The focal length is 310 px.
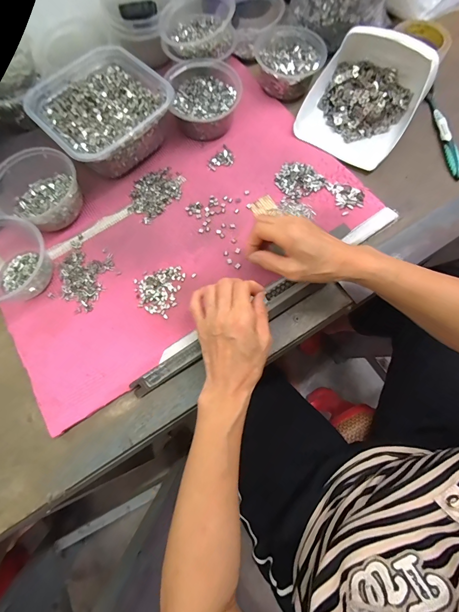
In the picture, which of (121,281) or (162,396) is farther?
(121,281)

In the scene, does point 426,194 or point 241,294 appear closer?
point 241,294

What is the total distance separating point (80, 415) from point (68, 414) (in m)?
0.013

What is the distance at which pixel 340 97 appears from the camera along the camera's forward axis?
482 mm

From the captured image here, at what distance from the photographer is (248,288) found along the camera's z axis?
0.343 meters

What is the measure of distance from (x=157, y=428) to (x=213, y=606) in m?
0.169

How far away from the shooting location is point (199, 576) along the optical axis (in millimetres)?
267

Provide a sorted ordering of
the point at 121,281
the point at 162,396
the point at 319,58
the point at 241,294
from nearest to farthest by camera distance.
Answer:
the point at 241,294, the point at 162,396, the point at 121,281, the point at 319,58

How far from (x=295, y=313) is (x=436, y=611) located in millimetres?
287

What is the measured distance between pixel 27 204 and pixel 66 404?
0.291 metres

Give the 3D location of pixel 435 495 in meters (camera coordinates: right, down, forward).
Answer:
(0.173, 0.159, 0.262)

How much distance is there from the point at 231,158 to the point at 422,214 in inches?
11.42

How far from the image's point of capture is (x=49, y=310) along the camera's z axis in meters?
0.415

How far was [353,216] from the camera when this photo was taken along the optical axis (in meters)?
0.438

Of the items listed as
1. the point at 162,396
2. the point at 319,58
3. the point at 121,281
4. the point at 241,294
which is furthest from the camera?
the point at 319,58

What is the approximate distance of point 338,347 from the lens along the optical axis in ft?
3.447

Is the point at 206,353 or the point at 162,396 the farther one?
the point at 162,396

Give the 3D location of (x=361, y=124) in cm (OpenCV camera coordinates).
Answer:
(20.3, -28.0, 47.9)

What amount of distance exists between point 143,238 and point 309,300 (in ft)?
0.813

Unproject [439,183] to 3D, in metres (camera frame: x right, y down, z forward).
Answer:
(0.313, -0.183, 0.463)

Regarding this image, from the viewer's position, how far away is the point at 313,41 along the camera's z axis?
0.499m

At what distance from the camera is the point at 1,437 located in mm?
374

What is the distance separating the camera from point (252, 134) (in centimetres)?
49.9
